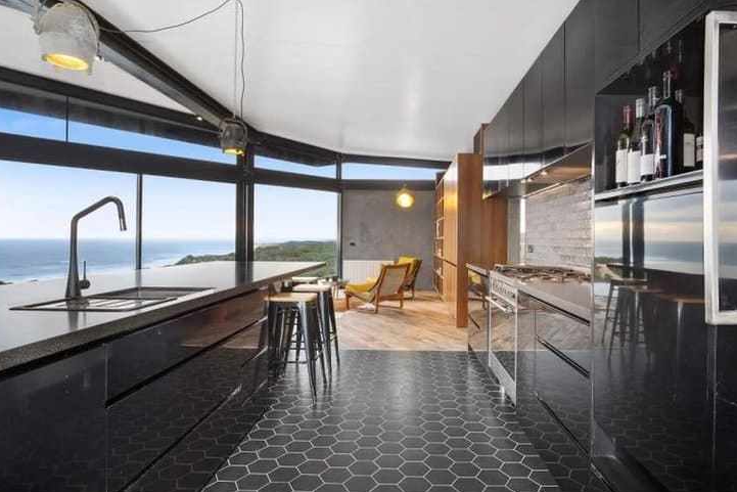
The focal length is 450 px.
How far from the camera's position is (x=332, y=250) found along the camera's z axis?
930 centimetres

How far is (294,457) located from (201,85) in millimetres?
4243

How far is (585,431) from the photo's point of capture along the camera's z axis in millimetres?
1739

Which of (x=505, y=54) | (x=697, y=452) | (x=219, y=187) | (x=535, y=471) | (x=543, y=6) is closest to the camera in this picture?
(x=697, y=452)

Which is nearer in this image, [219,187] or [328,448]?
[328,448]

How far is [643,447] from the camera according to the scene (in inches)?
50.9

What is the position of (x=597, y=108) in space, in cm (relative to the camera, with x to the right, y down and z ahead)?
(83, -50, 159)

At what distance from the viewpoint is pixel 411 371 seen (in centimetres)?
398

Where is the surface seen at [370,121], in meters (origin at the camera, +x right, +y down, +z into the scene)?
(0.05, -1.77, 6.45)

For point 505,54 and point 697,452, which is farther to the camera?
point 505,54

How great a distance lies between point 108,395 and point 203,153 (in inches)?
222

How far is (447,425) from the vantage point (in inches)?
112

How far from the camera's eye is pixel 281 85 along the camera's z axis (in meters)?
5.03

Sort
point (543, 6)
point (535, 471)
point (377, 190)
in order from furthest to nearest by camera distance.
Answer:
point (377, 190) → point (543, 6) → point (535, 471)

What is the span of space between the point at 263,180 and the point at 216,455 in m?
5.81

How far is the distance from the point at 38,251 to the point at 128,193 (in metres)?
1.14

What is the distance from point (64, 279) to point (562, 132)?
2.88 meters

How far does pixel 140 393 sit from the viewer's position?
5.21 feet

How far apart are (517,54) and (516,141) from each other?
0.72 metres

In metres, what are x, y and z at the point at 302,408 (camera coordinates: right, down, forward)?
(-0.45, 1.12, 3.19)

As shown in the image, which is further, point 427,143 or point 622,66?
point 427,143

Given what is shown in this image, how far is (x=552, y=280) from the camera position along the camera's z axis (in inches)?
109

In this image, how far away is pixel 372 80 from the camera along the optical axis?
468 centimetres
